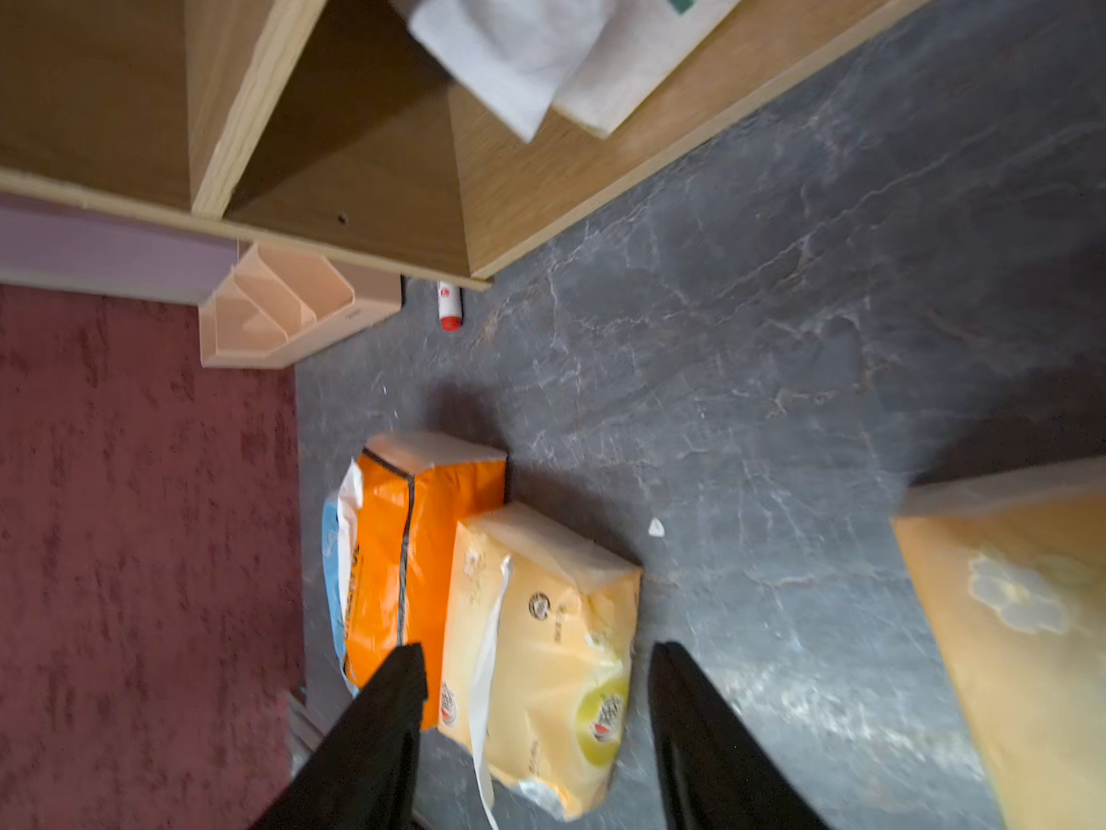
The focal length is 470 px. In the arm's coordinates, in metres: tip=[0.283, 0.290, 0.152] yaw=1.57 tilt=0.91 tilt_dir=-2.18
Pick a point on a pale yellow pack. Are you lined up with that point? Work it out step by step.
Pale yellow pack: at (542, 647)
Where the gripper would land, going straight down: (784, 541)
Error right in the picture ≈ -0.091 m
Error up in the picture ≈ -0.056 m
Picture right, in the arm's axes = (cos(yaw), sin(yaw)) = (cos(1.57), sin(1.57)) = (0.001, 1.000)
Picture up, in the arm's axes = (-sin(yaw), cos(yaw)) = (-1.000, 0.001)
Move = error right × picture right + error up × picture up = -0.091 × (0.001, 1.000) + (-0.056) × (-1.000, 0.001) = (0.056, -0.091) m
Target = tip + move = (0.283, 0.290) + (0.056, -0.091) = (0.339, 0.199) m
Distance to move = √(0.056² + (-0.091)²) = 0.107 m
Lined up (within 0.02 m)? 0.107 ≥ 0.02, so no
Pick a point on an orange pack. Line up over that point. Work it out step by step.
Orange pack: at (419, 546)
Where the gripper would land, going straight down: (784, 541)
Error right in the picture ≈ -0.169 m
Error up in the picture ≈ -0.022 m
Picture right, in the arm's axes = (cos(yaw), sin(yaw)) = (cos(1.57), sin(1.57)) = (0.001, 1.000)
Picture up, in the arm's axes = (-sin(yaw), cos(yaw)) = (-1.000, 0.001)
Move = error right × picture right + error up × picture up = -0.169 × (0.001, 1.000) + (-0.022) × (-1.000, 0.001) = (0.022, -0.169) m
Target = tip + move = (0.283, 0.290) + (0.022, -0.169) = (0.305, 0.121) m
Distance to move = √(0.022² + (-0.169)²) = 0.170 m
Already lined up (within 0.02 m)? 0.170 ≥ 0.02, so no
